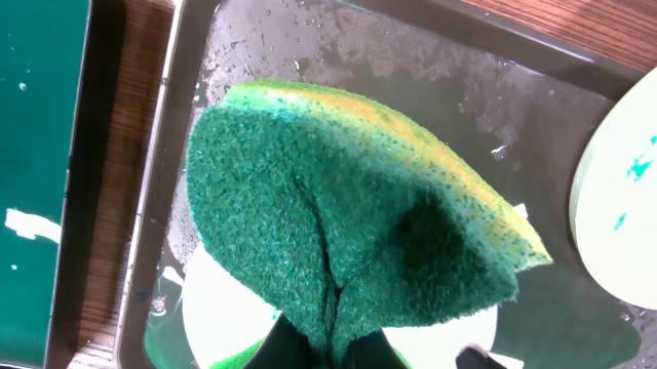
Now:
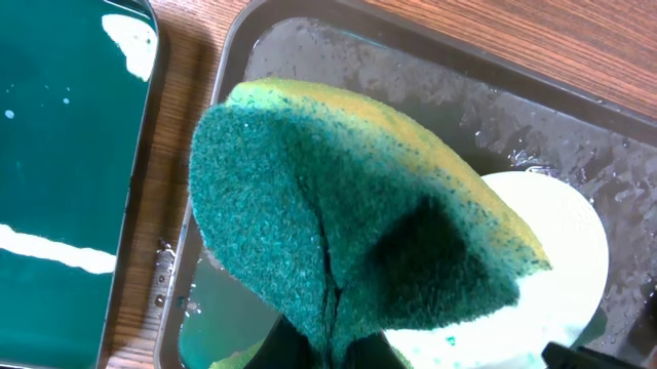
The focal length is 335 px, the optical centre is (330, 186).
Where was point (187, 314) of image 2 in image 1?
[151, 311]
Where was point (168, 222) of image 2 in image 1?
[129, 211]
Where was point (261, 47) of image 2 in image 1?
[223, 12]
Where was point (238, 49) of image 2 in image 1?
[197, 16]
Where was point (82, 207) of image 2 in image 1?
[39, 192]
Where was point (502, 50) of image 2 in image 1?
[512, 14]
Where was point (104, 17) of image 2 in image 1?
out of view
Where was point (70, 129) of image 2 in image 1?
[21, 106]
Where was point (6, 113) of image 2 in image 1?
out of view
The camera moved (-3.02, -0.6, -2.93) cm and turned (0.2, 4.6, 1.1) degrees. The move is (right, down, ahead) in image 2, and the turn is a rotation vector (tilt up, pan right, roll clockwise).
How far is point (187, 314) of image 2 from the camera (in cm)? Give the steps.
Match in image 1: (151, 311)
Lens distortion: small
Corrected for the turn = (151, 311) rotated by (-0.2, -4.6, -1.1) degrees = (117, 322)
Shift in x = 117 - 187 = -70 px
Pixels from centre = 117 - 330 = -213 px
Depth = (focal length * move right - pixels from centre * move ahead) / shift = (335 * (-3.02) - (-213) * (-2.93)) / (-70) = (-1011.7 - 624.09) / (-70) = -1635.79 / (-70) = 23.4 cm
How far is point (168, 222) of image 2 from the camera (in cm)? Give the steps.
Match in image 1: (129, 211)
Lens distortion: small
Corrected for the turn = (129, 211) rotated by (-0.2, -4.6, -1.1) degrees = (91, 218)
Shift in x = 91 - 168 = -77 px
Pixels from centre = 91 - 330 = -239 px
Depth = (focal length * move right - pixels from centre * move ahead) / shift = (335 * (-3.02) - (-239) * (-2.93)) / (-77) = (-1011.7 - 700.27) / (-77) = -1711.97 / (-77) = 22.2 cm
